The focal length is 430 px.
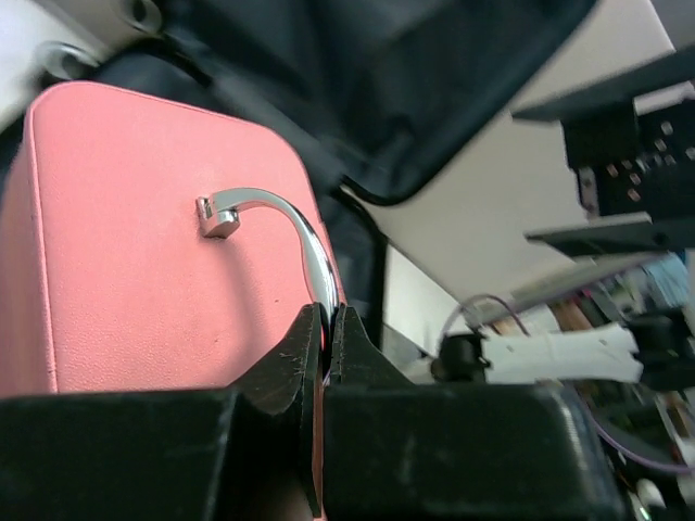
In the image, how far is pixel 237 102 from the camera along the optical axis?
1.769 ft

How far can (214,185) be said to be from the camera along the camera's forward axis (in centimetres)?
17.9

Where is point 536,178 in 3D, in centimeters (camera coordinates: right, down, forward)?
(33.2, -14.8, 75.8)

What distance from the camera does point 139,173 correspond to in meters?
0.154

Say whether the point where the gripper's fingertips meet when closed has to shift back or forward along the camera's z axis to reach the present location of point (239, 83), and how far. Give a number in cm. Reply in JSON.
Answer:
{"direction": "forward", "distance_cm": 39.8}

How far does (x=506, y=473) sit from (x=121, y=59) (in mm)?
540

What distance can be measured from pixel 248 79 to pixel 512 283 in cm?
70.3

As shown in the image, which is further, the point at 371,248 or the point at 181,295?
the point at 371,248

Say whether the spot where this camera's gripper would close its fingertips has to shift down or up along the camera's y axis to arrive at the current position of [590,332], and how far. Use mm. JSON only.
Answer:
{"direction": "down", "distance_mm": 77}

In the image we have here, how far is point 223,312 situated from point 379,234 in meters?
0.515

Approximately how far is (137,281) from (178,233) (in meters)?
0.026

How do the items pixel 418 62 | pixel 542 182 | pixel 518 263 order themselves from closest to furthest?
1. pixel 418 62
2. pixel 542 182
3. pixel 518 263

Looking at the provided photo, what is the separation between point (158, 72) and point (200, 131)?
0.387 meters

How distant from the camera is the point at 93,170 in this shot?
143mm

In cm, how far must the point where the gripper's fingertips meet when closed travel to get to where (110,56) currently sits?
43.9

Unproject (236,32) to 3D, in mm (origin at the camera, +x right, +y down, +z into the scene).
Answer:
(-148, -293, 540)

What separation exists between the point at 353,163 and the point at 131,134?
524mm

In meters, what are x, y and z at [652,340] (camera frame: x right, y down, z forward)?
(0.370, 0.098, 0.519)

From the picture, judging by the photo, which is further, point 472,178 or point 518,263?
point 518,263

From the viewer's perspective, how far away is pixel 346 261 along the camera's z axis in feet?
2.067

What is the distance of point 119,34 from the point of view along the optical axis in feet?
1.930

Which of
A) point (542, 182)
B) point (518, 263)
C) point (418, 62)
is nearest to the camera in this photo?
point (418, 62)

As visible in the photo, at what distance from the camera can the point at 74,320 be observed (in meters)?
0.121

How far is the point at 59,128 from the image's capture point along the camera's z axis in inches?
5.58

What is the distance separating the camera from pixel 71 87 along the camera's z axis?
150 mm

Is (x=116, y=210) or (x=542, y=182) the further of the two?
(x=542, y=182)

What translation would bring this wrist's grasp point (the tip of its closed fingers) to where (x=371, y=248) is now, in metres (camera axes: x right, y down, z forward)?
(0.038, -0.038, 0.498)
